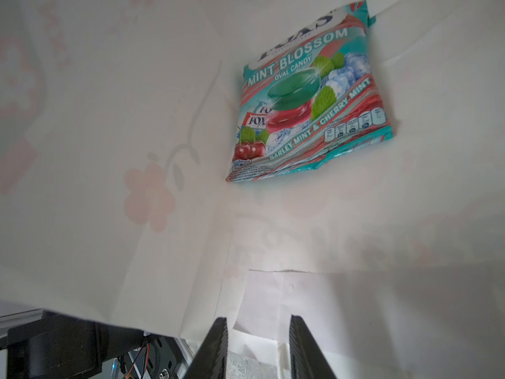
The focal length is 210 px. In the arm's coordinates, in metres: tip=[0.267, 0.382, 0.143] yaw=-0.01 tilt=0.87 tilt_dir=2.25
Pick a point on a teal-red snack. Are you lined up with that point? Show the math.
Teal-red snack: pixel (310, 99)
Spot straight below the gripper: (302, 304)
Offset right in the picture ~ 0.000 m
Offset up in the picture ~ 0.148 m
Picture right, in the arm's axes = (cos(yaw), sin(yaw)) = (cos(-0.01), sin(-0.01)) = (1.000, -0.010)
Picture up, in the arm's axes = (-sin(yaw), cos(yaw)) = (0.010, 1.000)
Move = offset right * picture right + offset up * picture up = 0.000 * (1.000, -0.010) + 0.148 * (0.010, 1.000) = (0.001, 0.148) m
Goal = tip + move = (0.267, 0.382) + (0.001, 0.148) = (0.268, 0.530) m
Length of the move = sqrt(0.001**2 + 0.148**2) = 0.148 m
Lined up (within 0.02 m)? 0.148 >= 0.02, so no
